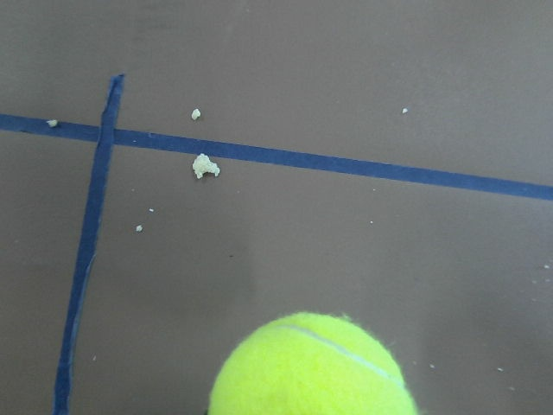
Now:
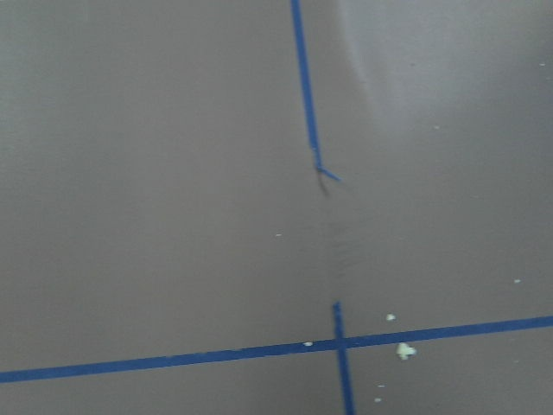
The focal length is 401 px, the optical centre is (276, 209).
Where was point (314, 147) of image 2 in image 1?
out of view
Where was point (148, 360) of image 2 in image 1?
out of view
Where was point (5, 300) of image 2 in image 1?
out of view
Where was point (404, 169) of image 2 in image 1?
out of view
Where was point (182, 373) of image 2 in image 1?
out of view
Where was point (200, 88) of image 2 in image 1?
out of view
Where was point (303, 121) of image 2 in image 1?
out of view
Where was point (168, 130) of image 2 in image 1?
out of view
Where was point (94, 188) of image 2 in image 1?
out of view
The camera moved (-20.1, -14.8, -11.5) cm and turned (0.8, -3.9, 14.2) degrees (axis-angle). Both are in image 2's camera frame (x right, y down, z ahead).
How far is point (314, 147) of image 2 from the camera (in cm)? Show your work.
Same point in image 1: out of view, so can't triangulate
Estimated depth ≈ 42.2 cm
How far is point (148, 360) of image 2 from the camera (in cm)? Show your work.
Same point in image 1: out of view, so can't triangulate
Estimated depth ≈ 39.3 cm
